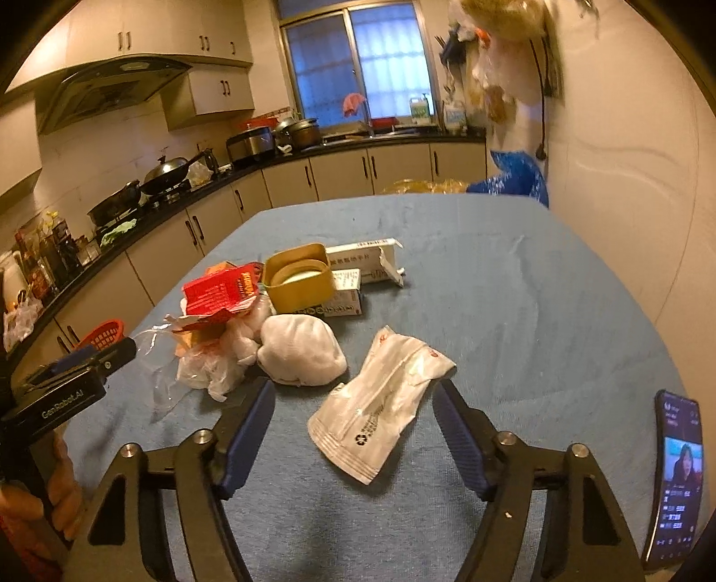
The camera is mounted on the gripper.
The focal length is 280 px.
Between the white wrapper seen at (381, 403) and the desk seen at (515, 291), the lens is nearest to the white wrapper.
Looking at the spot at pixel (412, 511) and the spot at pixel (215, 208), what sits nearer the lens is the spot at pixel (412, 511).
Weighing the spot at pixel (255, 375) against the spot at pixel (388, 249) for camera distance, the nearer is the spot at pixel (255, 375).
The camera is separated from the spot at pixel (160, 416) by 19.9 cm.
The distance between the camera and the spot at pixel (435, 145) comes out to 131.1 cm.
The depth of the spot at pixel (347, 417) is 14.6 cm.
